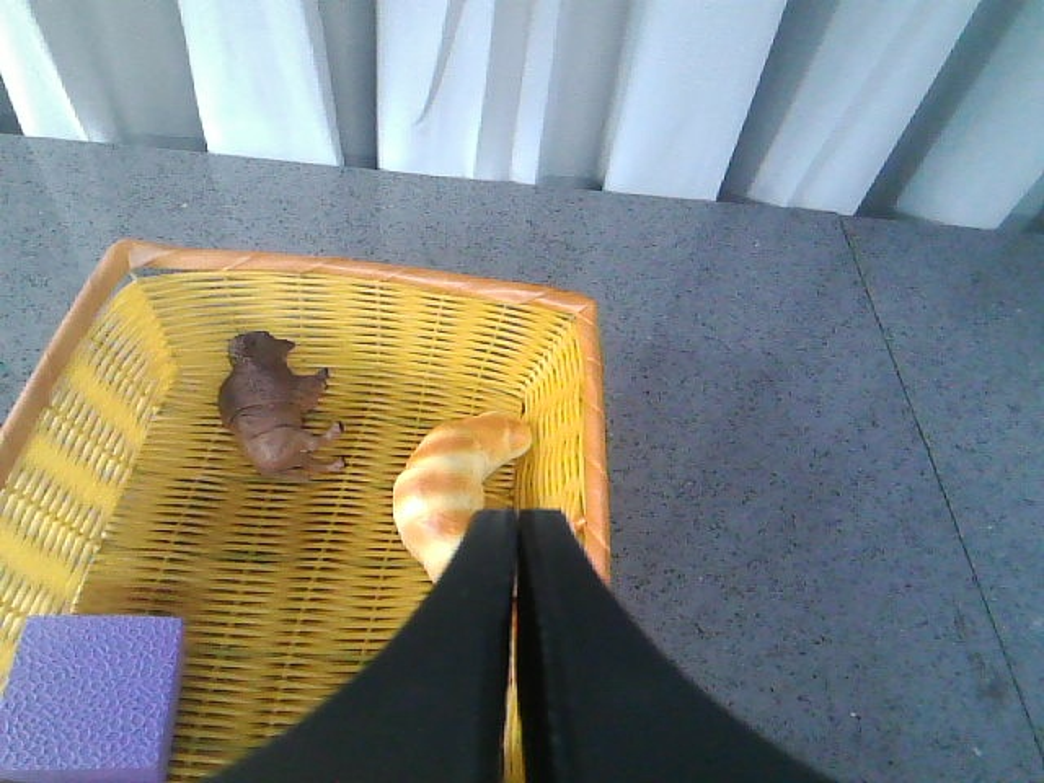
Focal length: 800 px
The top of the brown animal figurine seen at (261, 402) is 4.5 cm above the table.
